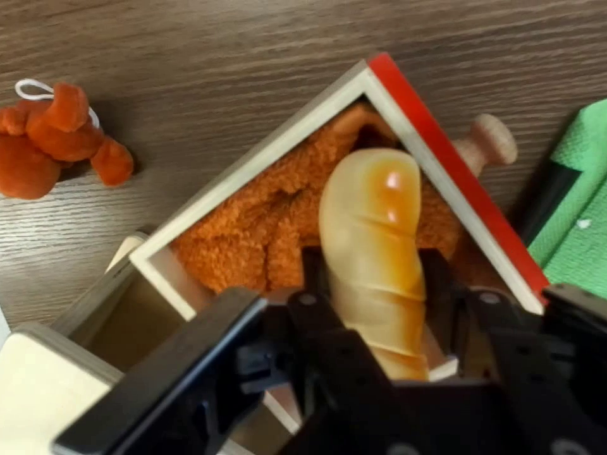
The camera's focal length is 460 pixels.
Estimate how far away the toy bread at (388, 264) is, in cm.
14.2
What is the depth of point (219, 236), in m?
0.210
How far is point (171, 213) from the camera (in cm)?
27.0
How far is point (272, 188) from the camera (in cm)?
19.1
